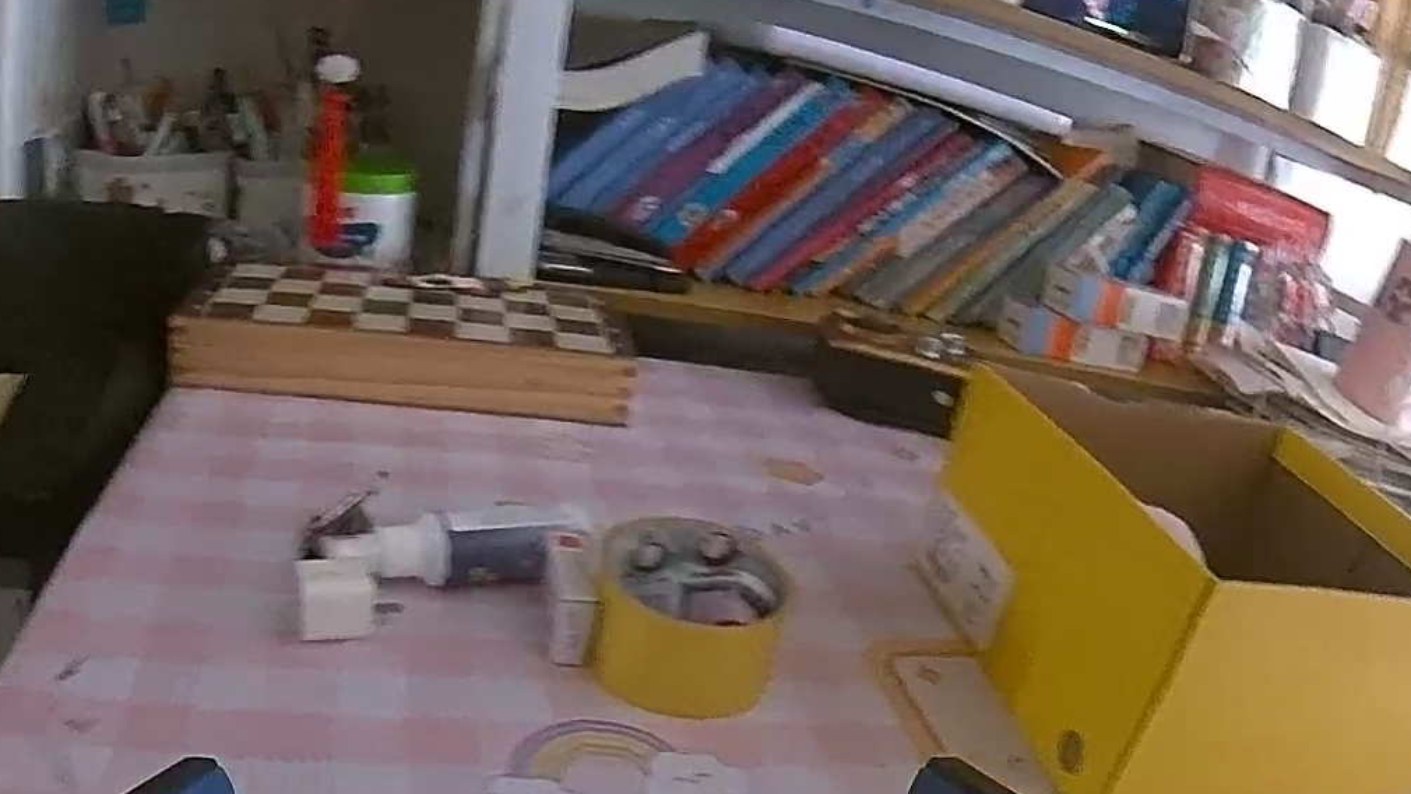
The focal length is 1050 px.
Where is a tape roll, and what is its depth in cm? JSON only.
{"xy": [693, 601], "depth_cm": 40.6}
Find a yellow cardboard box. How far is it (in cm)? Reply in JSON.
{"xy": [1306, 671], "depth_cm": 33.0}
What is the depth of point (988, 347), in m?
0.847
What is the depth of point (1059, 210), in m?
0.839
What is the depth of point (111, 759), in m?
0.326
